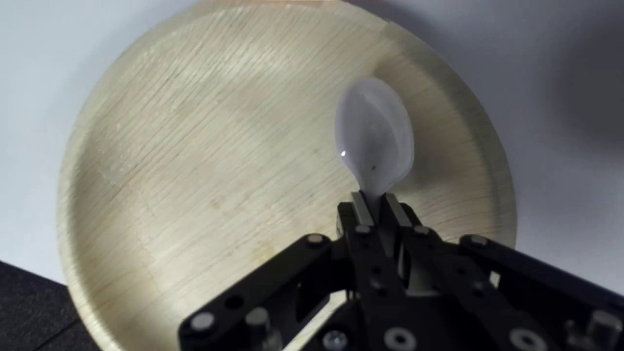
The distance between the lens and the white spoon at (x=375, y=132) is 16.6 centimeters.
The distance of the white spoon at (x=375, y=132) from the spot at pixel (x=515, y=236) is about 10.9 centimeters.
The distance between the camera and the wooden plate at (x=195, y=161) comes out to 20.5 centimeters.
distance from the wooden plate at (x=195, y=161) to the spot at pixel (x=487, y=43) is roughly 18.0 centimeters
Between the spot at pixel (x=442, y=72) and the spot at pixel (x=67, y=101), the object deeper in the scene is the spot at pixel (x=67, y=101).
